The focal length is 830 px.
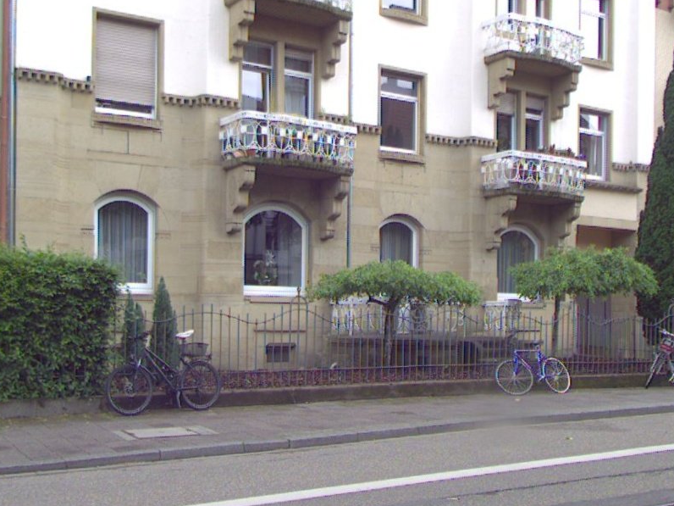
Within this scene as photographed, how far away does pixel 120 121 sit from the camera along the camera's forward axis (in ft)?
57.2

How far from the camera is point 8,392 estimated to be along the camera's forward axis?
33.5 feet

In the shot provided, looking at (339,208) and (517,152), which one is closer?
(339,208)

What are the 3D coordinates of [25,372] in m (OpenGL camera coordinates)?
(-3.96, -1.45, -10.28)

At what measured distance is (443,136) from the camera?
22558 mm

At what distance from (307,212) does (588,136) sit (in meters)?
11.5

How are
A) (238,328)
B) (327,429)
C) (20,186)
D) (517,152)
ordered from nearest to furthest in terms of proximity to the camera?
1. (327,429)
2. (20,186)
3. (238,328)
4. (517,152)

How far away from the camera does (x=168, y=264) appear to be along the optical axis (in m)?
17.9

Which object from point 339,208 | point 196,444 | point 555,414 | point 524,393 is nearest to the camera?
point 196,444

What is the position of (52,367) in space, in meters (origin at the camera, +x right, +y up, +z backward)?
(-3.72, -1.43, -10.59)

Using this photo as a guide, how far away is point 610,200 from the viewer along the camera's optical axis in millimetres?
26007

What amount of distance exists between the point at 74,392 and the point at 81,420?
0.95 m

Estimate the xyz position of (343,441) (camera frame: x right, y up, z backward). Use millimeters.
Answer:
(59, -2042, -9319)

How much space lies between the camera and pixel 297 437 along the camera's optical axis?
375 inches

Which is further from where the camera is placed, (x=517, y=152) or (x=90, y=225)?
(x=517, y=152)

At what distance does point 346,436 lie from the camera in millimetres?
9946

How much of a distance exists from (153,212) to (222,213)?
58.9 inches

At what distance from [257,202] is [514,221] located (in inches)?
326

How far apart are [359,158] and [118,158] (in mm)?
6295

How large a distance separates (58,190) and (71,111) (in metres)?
1.58

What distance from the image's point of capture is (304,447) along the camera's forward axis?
29.5ft

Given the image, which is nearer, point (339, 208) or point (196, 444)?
point (196, 444)

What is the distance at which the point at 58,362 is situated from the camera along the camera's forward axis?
10675 millimetres
